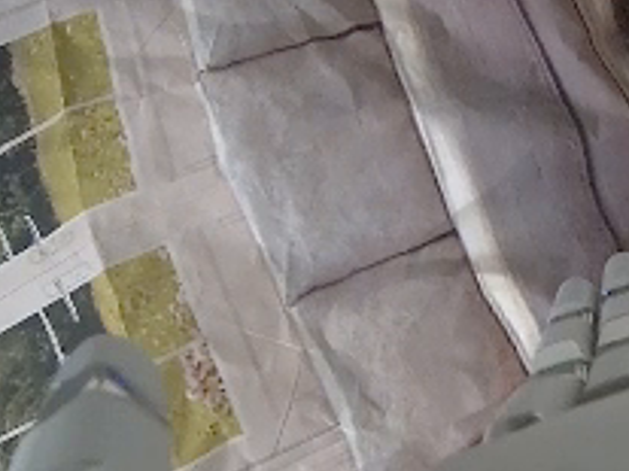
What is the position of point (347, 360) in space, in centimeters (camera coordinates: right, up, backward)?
(3.1, -9.2, -56.6)

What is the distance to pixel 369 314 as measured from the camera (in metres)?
0.56

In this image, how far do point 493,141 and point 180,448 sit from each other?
0.32 m

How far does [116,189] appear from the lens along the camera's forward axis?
1.887 ft

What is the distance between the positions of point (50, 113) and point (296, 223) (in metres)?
0.20

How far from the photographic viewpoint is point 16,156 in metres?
0.62

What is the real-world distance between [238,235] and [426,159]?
154 millimetres

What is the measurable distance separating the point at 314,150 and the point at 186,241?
0.373 feet

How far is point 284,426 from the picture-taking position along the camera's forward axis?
564 millimetres

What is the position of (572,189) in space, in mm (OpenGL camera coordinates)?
(203, 34, -514)

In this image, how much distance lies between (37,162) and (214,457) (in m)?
0.24

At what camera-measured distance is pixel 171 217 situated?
572mm

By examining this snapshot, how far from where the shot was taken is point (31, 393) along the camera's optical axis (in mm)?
635

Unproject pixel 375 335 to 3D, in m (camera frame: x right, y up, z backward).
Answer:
(0.051, -0.074, -0.561)

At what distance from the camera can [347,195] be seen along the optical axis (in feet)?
1.82

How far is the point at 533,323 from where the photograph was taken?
0.51 metres

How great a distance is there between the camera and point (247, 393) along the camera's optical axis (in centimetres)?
56.6

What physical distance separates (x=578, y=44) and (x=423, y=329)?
0.808 ft
